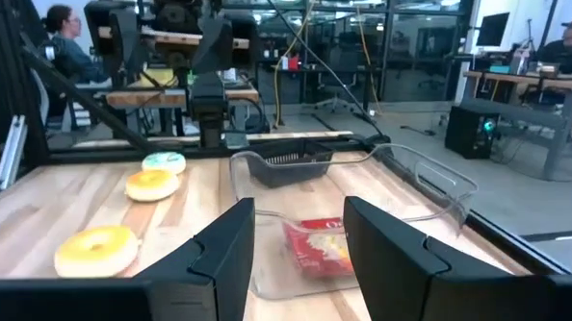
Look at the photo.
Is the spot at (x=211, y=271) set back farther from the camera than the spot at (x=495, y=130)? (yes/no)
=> No.
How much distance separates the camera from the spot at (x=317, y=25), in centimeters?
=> That's 448 centimetres.
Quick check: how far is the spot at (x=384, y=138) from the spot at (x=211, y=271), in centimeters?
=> I get 76 centimetres.
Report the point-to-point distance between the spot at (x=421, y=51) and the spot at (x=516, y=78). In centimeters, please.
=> Close to 230 centimetres.
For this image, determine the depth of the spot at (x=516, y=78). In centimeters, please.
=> Around 286 centimetres.
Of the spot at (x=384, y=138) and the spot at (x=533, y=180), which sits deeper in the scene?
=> The spot at (x=533, y=180) is further away.
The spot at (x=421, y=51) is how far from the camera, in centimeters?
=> Around 494 centimetres.
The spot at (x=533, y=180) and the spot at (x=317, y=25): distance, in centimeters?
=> About 321 centimetres.
